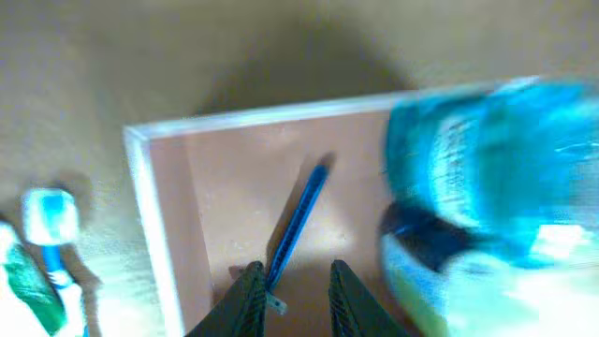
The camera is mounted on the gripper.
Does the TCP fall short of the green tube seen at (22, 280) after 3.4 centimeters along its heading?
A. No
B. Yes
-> B. Yes
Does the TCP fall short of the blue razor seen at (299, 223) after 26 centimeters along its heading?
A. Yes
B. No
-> B. No
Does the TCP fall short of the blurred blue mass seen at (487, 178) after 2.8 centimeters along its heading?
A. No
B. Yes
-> B. Yes
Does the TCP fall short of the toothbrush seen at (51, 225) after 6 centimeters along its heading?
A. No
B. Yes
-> B. Yes
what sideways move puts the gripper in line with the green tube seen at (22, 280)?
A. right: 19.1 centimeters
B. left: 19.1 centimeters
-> B. left: 19.1 centimeters
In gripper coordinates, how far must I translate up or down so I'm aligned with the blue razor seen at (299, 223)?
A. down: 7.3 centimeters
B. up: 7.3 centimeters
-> A. down: 7.3 centimeters
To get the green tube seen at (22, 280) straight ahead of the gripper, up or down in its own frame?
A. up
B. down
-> B. down
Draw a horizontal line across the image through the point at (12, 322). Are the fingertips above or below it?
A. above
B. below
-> A. above
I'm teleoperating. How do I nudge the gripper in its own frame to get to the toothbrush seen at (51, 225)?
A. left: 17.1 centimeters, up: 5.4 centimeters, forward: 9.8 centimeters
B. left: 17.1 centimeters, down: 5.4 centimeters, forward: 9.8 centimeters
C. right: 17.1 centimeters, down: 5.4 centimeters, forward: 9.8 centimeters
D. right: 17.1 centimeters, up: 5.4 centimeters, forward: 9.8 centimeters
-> B. left: 17.1 centimeters, down: 5.4 centimeters, forward: 9.8 centimeters
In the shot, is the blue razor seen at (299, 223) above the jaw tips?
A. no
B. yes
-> B. yes
